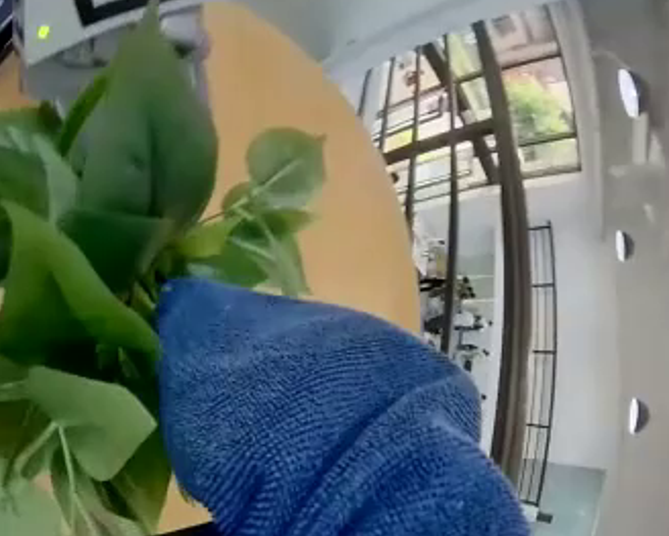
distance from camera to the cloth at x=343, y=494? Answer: 5.2 centimetres.
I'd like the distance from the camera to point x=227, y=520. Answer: 5.4 centimetres.
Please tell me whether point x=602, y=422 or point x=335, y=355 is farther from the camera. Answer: Point x=602, y=422.
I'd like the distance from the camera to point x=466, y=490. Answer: 5.2 centimetres.
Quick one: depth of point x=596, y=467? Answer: 301.3 centimetres.
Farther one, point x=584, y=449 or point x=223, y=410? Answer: Point x=584, y=449.
